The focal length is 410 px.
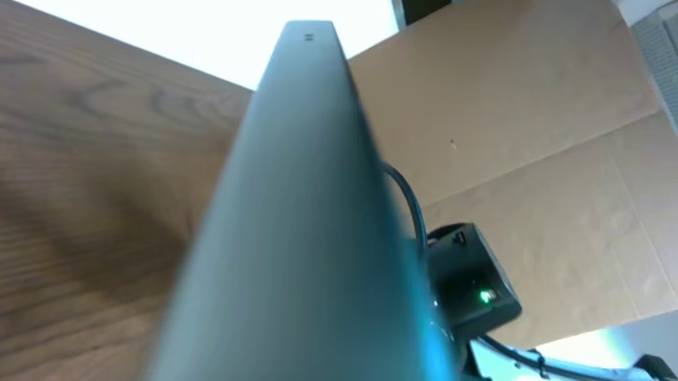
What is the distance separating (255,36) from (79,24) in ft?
0.99

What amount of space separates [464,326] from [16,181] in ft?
1.19

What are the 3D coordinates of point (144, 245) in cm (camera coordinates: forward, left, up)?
(42.4, 20.7, -5.8)

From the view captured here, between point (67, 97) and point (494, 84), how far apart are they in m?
0.83

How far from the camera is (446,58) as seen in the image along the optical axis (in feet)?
3.14

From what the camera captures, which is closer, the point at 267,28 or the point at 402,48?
the point at 267,28

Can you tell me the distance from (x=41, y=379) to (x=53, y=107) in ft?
0.82

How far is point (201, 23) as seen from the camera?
600mm

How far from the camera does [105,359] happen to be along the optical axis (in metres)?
0.33

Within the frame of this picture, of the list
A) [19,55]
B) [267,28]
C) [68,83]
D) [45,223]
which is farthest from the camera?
[267,28]

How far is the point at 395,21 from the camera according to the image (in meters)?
0.93

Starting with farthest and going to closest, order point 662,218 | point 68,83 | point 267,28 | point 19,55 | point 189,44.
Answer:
1. point 662,218
2. point 267,28
3. point 189,44
4. point 68,83
5. point 19,55

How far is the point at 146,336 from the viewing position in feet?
1.24

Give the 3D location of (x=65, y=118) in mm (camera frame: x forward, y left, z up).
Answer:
(394, 274, 72)

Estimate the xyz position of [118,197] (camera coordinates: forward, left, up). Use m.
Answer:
(0.418, 0.232, -0.007)

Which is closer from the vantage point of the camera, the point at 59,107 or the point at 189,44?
the point at 59,107

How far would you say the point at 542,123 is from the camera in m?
0.91

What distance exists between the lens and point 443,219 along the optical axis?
0.98 m

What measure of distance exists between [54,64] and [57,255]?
212 millimetres

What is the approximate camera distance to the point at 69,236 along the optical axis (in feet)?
1.13

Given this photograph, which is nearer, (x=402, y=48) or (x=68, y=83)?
(x=68, y=83)

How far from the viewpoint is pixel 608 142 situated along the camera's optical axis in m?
0.88

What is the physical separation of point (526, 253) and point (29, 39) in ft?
3.16
